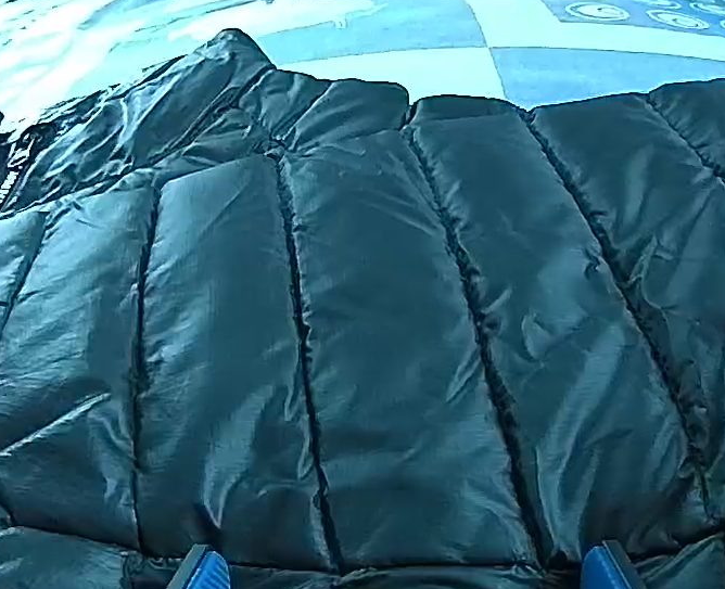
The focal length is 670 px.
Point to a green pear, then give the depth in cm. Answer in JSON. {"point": null, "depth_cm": null}
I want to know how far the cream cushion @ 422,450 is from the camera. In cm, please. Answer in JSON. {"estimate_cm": null}
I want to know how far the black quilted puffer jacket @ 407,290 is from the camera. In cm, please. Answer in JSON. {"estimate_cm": 14.9}
